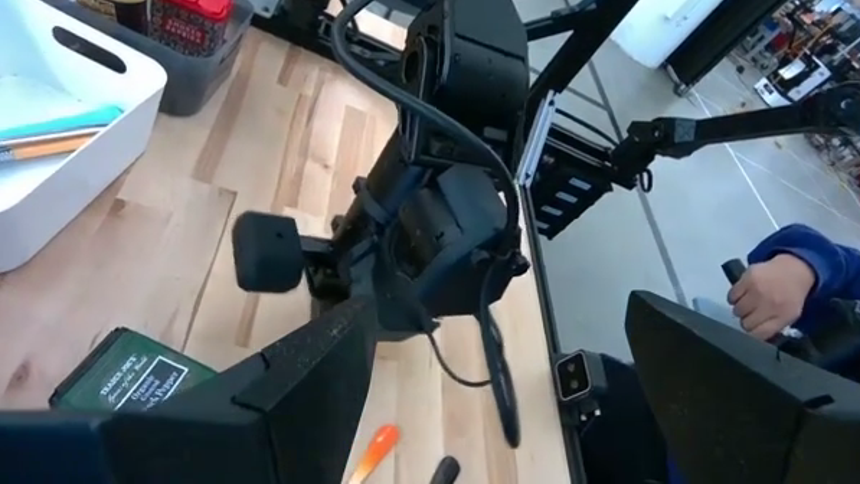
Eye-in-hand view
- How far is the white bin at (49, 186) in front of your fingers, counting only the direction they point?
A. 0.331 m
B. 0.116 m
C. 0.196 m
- C
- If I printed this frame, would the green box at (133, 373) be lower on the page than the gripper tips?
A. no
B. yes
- B
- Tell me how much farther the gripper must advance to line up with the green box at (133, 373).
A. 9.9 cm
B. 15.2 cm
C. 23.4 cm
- B
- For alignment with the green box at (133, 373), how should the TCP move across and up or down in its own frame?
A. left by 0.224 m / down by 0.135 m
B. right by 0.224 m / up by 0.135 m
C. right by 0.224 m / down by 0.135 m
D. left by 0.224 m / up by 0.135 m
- A
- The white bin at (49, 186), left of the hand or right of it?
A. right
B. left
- B
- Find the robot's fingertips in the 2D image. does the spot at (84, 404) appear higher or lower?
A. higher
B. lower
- B
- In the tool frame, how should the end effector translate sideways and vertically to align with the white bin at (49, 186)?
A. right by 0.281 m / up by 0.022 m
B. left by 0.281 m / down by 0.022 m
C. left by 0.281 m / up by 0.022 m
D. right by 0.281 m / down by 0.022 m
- B
